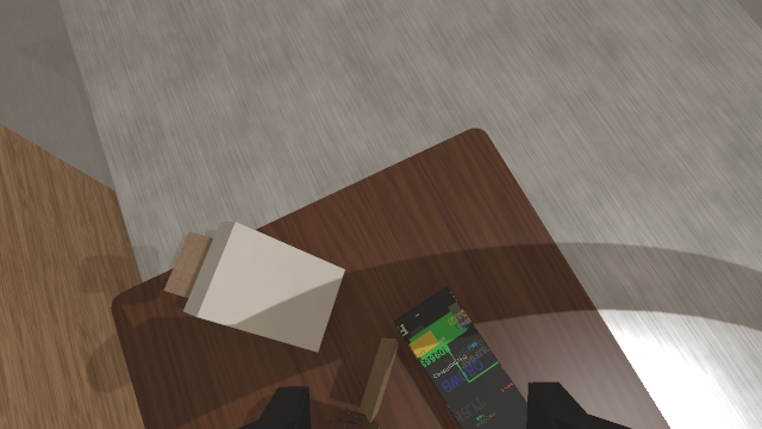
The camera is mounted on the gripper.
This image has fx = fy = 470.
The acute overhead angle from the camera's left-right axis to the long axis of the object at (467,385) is 58°.
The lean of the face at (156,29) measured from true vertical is 90°.
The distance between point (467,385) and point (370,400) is 79 mm.
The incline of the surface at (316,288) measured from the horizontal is 46°.
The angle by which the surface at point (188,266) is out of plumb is 90°.
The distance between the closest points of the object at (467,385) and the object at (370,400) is 6 mm.
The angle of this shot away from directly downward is 18°.
